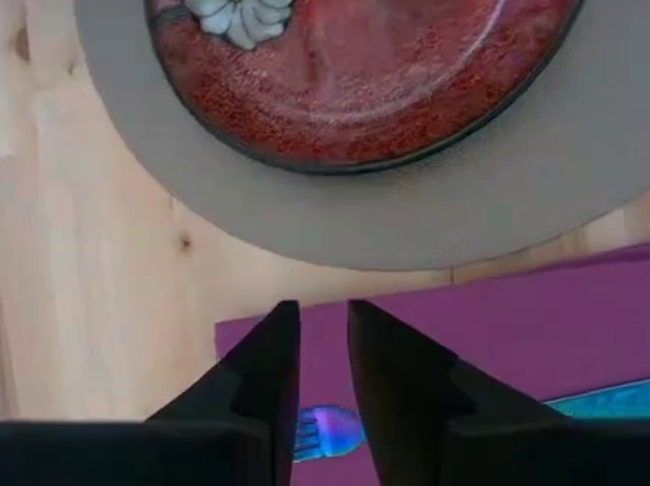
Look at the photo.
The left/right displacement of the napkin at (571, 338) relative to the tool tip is 0.120 meters to the right.
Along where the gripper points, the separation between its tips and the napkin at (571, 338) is 0.088 meters.
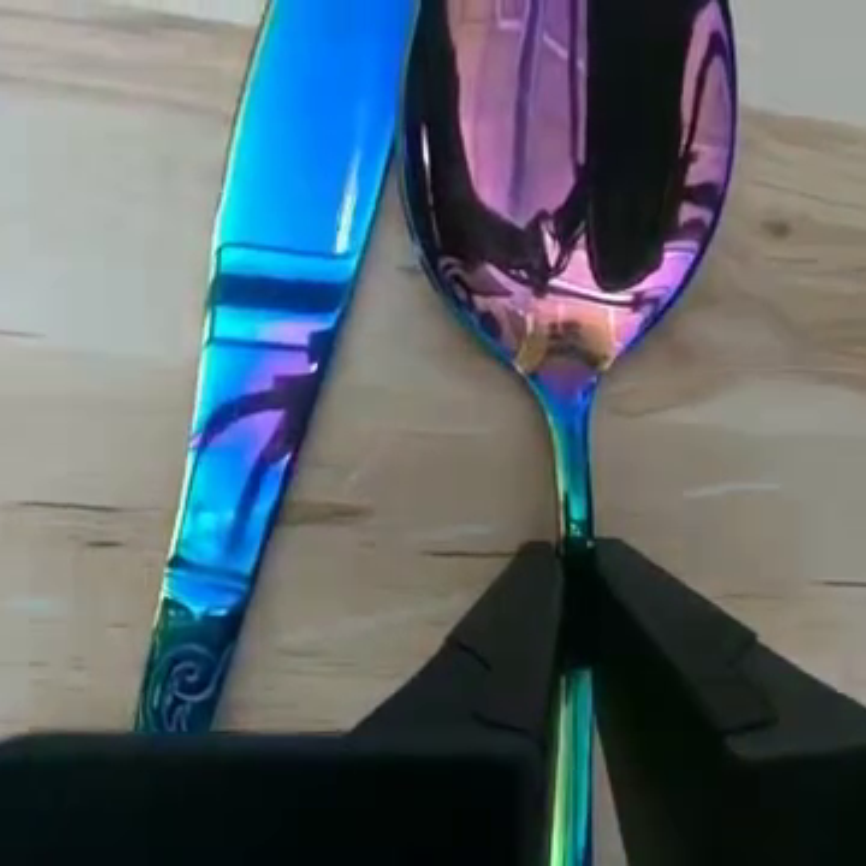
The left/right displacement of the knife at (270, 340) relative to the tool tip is 0.038 meters to the left.
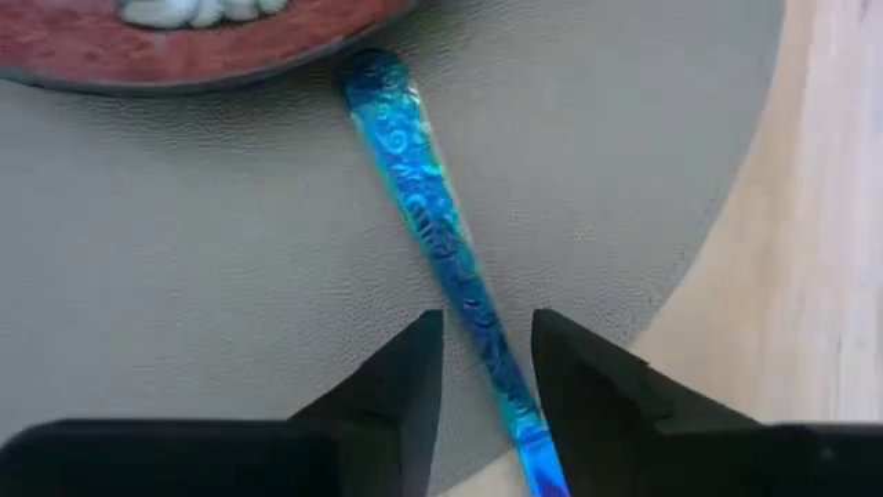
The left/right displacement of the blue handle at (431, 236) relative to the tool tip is 0.014 meters to the left.
